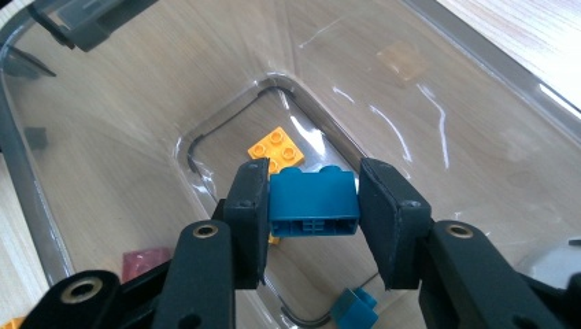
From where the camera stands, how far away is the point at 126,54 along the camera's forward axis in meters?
0.30

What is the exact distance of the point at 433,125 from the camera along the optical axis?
226 mm

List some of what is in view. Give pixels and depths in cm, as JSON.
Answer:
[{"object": "held brick", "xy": [276, 150], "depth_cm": 22.4}, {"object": "blue two-stud brick", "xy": [314, 203], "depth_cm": 9.9}]

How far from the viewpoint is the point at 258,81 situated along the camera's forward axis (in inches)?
10.19

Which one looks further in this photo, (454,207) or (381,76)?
(381,76)

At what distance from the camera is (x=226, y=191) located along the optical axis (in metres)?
0.23

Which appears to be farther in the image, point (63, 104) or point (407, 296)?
point (63, 104)

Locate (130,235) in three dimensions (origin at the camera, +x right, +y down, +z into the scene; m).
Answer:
(-0.127, 0.057, 0.237)

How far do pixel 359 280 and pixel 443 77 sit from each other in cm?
17.0

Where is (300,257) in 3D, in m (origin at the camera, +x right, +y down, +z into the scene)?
(0.008, 0.066, 0.211)

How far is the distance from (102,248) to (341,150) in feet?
0.68

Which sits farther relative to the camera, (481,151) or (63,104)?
(63,104)

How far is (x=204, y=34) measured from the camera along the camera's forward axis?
0.939 ft

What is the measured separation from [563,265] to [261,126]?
0.23 m

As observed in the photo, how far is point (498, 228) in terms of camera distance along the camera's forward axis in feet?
0.65

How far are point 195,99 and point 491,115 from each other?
0.24 m

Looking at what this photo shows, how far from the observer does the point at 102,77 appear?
11.48 inches

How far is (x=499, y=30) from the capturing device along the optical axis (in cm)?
24.2
